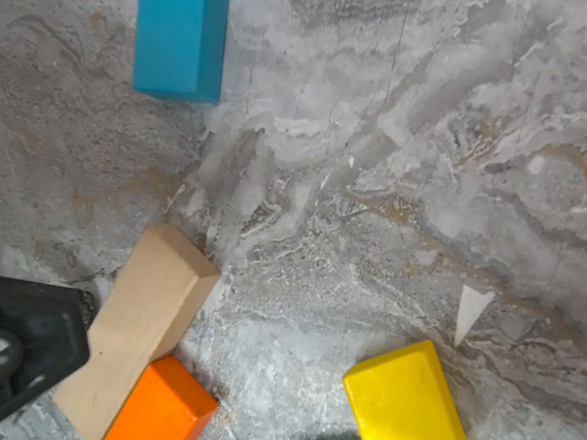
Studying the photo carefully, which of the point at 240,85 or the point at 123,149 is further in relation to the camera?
the point at 123,149

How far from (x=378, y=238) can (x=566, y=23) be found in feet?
0.269

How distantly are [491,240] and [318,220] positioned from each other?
0.060 m

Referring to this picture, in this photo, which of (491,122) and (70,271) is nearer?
(491,122)

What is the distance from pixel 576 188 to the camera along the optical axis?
0.403 feet

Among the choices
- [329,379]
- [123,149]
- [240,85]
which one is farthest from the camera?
[123,149]

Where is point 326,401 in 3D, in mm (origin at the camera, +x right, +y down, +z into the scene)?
(12, 63, 155)

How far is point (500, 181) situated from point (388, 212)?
3.7 cm

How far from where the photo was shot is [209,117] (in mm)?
181

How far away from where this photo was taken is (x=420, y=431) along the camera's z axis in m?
0.125

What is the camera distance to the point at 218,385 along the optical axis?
0.176 m

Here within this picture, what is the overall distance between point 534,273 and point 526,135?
0.131 feet

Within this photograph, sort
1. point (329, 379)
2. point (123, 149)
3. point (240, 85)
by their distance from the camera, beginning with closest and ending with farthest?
point (329, 379)
point (240, 85)
point (123, 149)

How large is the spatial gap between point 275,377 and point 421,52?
0.120 meters

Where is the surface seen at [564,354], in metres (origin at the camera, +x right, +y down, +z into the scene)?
(0.083, 0.038, 0.121)

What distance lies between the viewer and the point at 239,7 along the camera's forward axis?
176mm

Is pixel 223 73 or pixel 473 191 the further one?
pixel 223 73

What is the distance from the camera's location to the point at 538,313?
0.411 feet

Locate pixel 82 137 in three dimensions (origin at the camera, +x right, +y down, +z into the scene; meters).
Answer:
(-0.090, -0.032, 0.210)

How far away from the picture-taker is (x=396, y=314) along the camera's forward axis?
0.145m

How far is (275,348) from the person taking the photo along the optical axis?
165mm

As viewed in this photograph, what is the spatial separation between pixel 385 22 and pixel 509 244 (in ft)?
0.262

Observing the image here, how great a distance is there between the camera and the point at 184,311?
0.559ft
